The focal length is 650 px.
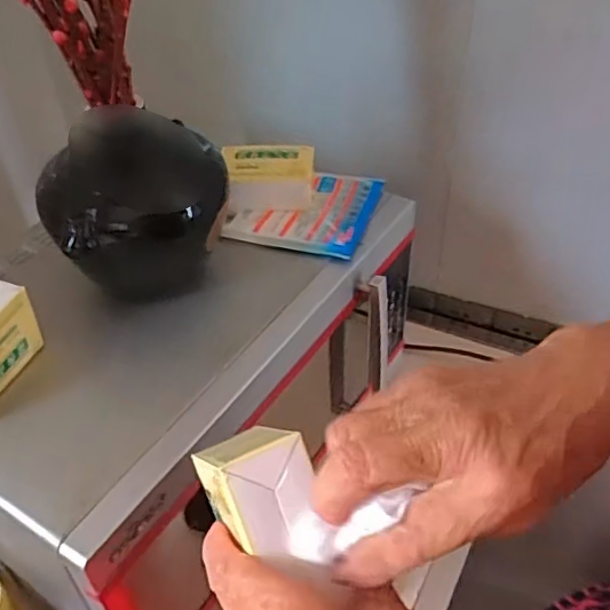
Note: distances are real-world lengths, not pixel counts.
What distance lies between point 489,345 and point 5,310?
678 millimetres

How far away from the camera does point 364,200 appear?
70.8 centimetres

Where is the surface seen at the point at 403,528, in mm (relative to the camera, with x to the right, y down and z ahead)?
(37, 85, 248)

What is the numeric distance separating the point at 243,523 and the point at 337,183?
0.52 meters

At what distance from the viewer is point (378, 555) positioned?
256 millimetres

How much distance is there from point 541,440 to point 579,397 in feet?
0.10

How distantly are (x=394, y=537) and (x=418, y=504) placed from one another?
1.6 cm

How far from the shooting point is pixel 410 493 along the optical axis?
0.25 m

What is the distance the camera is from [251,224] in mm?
679

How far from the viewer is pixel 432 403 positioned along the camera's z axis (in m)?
0.26

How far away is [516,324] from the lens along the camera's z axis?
990 mm

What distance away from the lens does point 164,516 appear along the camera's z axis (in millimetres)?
473

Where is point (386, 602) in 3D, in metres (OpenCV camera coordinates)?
(0.032, 0.121, 0.265)

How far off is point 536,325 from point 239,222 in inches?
20.37

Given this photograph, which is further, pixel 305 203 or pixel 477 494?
pixel 305 203

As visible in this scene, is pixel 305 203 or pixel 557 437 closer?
pixel 557 437

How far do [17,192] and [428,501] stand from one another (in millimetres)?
930

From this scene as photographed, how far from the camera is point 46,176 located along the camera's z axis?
0.55m

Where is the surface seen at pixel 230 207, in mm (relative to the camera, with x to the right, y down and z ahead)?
(-81, -103, 701)

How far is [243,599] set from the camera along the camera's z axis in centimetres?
25.5
